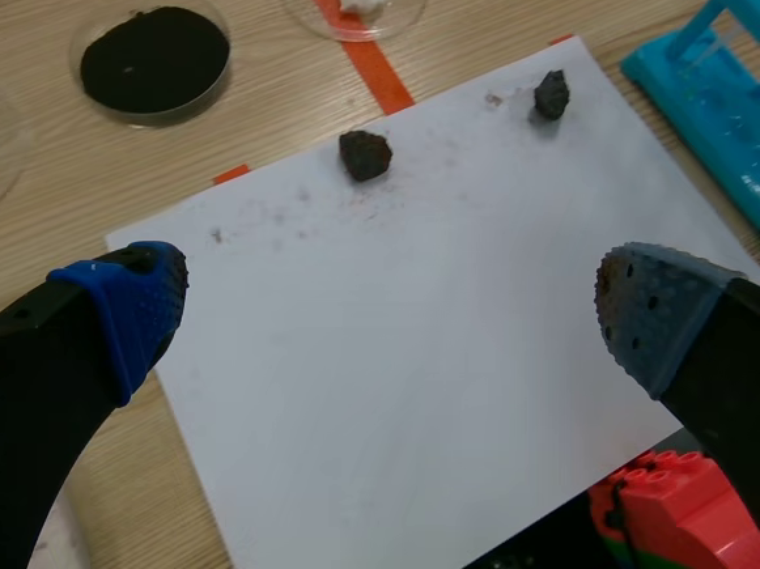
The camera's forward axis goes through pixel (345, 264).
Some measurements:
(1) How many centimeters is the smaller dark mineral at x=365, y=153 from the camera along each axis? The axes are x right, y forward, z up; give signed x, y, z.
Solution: (1.0, 26.2, 5.6)
